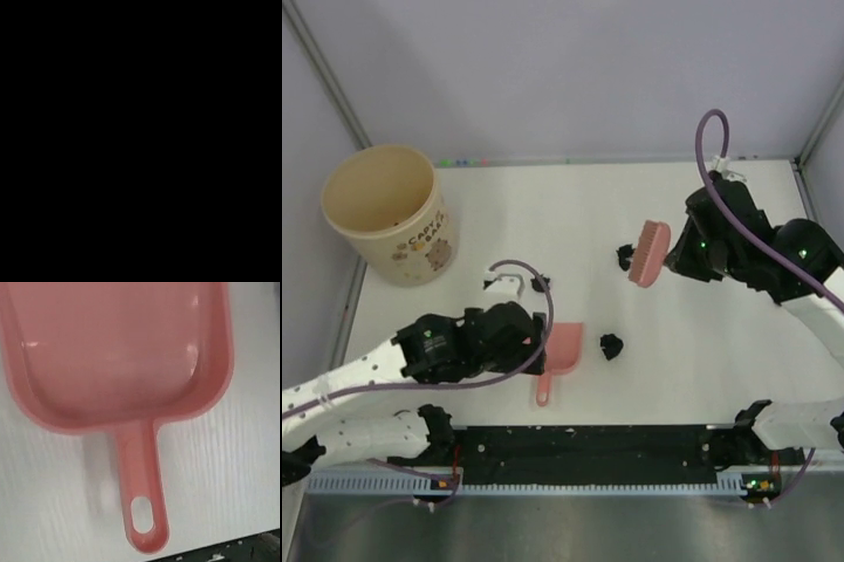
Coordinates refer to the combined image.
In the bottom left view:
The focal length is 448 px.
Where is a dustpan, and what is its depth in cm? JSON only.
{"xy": [111, 328], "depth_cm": 28.4}
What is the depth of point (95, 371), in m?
0.290
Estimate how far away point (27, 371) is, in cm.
28.2
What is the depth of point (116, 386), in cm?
29.4
